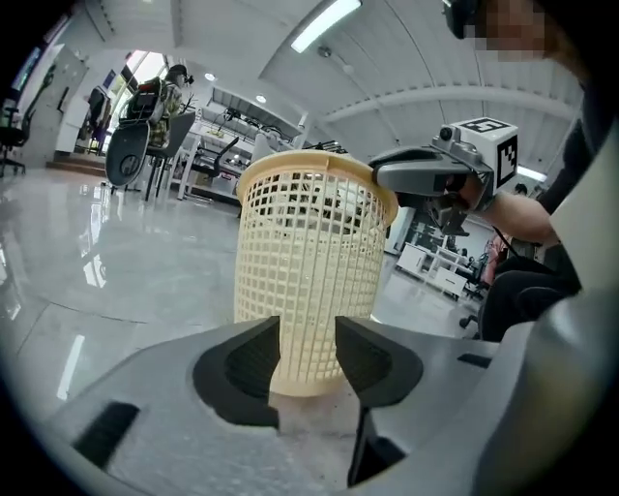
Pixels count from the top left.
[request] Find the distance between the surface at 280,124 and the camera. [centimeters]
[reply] About 236.6 centimetres
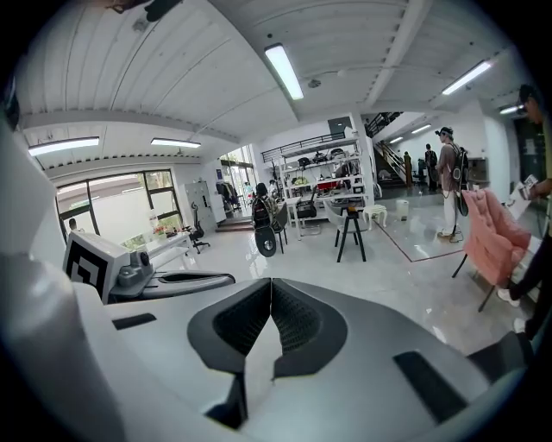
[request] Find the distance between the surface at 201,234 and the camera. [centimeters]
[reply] About 304.7 centimetres
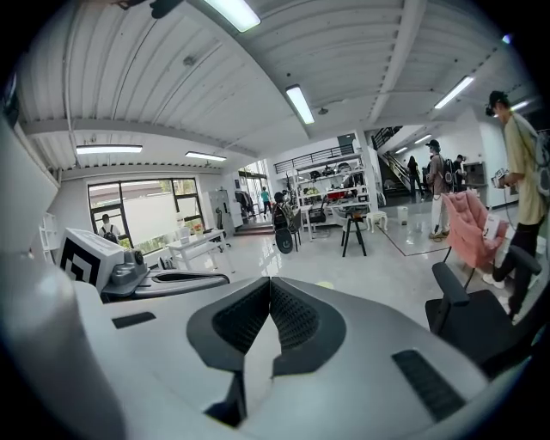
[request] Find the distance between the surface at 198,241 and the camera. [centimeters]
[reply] About 163.2 centimetres
